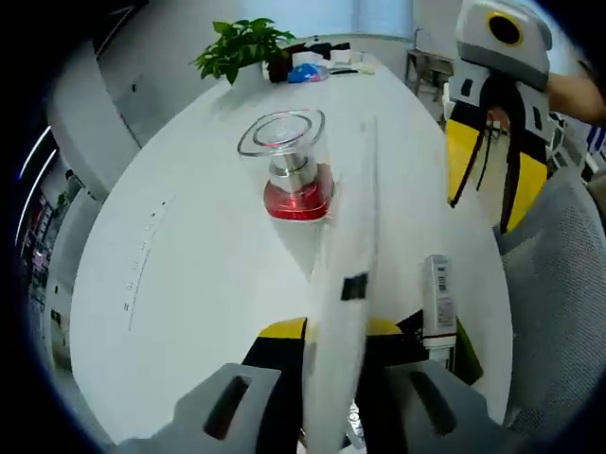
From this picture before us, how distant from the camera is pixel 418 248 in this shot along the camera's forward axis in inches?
8.55

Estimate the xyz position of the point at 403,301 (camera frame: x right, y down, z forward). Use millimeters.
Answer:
(85, 72, 188)

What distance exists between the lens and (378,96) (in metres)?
0.45

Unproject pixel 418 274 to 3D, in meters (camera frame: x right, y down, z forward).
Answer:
(0.106, 0.047, 0.201)

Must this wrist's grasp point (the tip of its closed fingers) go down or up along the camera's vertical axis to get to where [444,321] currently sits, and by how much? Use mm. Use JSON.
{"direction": "down", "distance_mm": 29}

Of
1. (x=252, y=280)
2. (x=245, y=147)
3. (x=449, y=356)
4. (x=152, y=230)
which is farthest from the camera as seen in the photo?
(x=152, y=230)

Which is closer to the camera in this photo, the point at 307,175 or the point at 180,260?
the point at 307,175

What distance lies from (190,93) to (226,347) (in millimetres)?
2629

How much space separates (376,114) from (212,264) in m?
0.44

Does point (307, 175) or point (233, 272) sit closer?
point (307, 175)

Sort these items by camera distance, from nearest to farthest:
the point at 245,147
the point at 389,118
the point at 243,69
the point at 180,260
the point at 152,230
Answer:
the point at 245,147, the point at 180,260, the point at 152,230, the point at 389,118, the point at 243,69

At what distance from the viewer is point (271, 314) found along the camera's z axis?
0.643 feet

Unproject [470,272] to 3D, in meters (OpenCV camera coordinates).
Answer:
(0.178, 0.049, 0.190)

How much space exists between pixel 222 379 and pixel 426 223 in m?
0.26

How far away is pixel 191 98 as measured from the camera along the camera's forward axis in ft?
5.21

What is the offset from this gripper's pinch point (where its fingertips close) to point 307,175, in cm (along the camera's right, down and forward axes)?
(-0.5, -7.9, -2.7)

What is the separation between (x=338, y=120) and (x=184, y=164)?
0.39 m

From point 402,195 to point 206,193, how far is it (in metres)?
0.32

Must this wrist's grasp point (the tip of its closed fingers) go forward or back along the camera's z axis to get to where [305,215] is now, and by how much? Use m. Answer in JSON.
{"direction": "back", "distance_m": 0.018}

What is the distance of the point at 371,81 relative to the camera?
54.2 cm

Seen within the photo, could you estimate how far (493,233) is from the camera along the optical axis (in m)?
0.23

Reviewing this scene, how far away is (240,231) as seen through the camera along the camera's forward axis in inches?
10.15

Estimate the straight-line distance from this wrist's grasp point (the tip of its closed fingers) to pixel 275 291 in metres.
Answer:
0.10

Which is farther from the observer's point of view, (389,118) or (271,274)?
(389,118)

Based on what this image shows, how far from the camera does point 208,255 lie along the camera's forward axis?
0.24 meters

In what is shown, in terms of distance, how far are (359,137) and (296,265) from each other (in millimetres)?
264

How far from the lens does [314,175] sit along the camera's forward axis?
0.10 m
